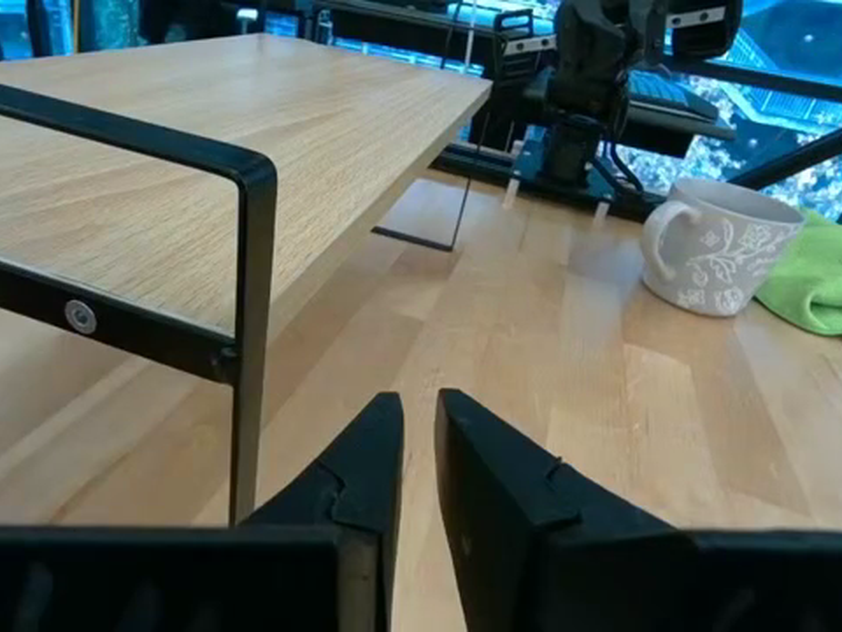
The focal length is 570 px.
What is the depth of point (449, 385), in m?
0.369
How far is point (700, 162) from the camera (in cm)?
105.8
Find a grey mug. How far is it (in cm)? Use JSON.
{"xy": [713, 248], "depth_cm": 46.9}
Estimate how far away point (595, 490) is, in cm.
6.6
